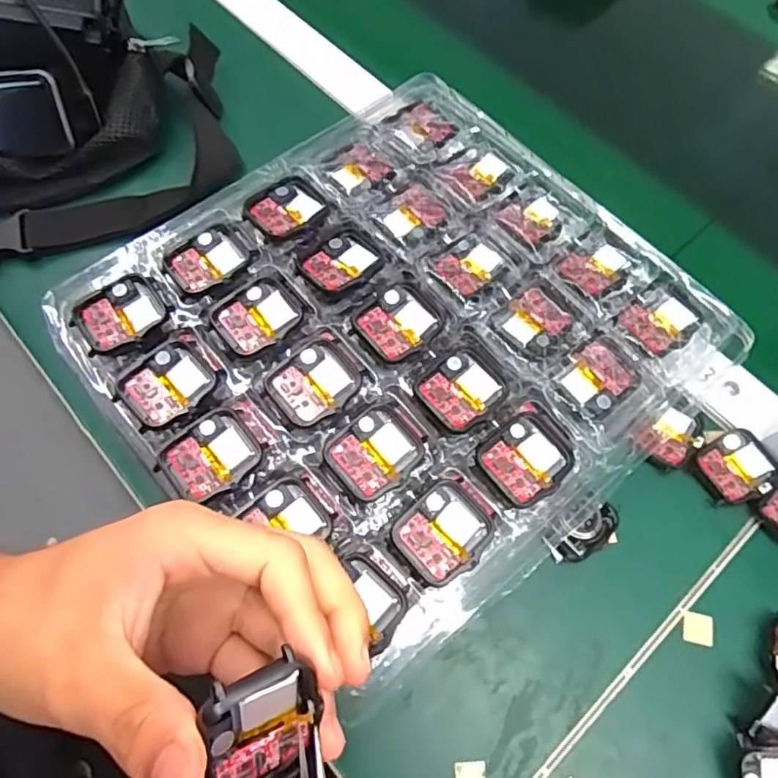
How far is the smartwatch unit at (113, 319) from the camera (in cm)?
31.0
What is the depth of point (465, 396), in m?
0.29
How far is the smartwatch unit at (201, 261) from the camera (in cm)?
32.5
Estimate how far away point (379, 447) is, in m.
0.28
